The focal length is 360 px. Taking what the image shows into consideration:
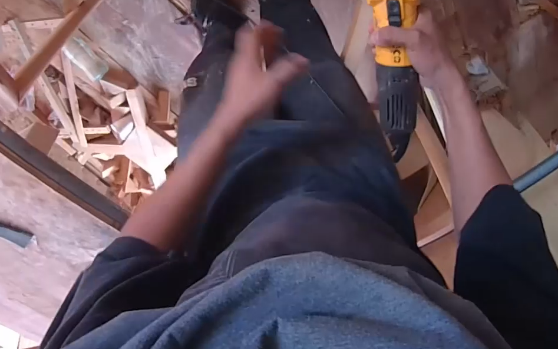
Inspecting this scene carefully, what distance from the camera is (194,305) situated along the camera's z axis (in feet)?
0.579

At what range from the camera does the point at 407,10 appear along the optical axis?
1.276 feet

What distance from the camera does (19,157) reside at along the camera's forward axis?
52.0cm

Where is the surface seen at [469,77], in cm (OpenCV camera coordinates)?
(86.5, -41.5, 142.0)

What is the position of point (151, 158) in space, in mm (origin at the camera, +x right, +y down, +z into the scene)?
(-500, -60, 1365)

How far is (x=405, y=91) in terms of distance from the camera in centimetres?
44.9

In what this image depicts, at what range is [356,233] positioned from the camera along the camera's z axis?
320 millimetres

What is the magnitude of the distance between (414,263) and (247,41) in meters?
0.334

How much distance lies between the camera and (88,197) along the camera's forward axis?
0.644 m

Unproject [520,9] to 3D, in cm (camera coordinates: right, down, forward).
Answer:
(112.7, -71.0, 124.6)

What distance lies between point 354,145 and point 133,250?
39.8 cm

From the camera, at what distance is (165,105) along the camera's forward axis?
1.325 m

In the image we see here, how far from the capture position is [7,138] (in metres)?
0.504

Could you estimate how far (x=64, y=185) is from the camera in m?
0.598
